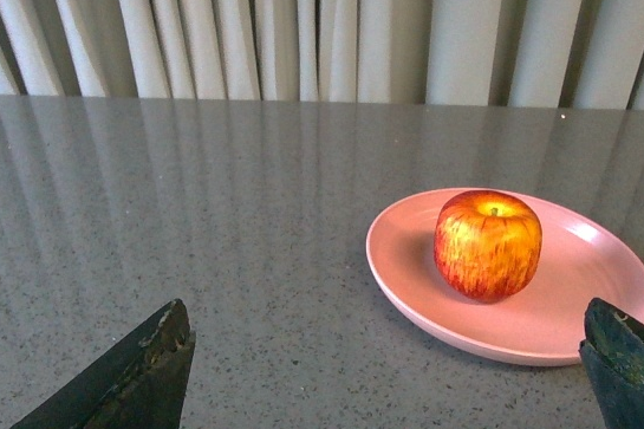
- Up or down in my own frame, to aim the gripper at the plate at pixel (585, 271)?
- Shift down.
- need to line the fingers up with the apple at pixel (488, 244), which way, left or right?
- Pretty sure it's right.
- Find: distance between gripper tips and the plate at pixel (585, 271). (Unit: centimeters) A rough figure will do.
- Something like 31 centimeters.
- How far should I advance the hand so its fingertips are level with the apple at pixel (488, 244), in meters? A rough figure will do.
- Roughly 0.16 meters.
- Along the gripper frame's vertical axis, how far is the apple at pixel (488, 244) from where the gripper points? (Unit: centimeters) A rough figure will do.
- Move the gripper 10 centimeters down.
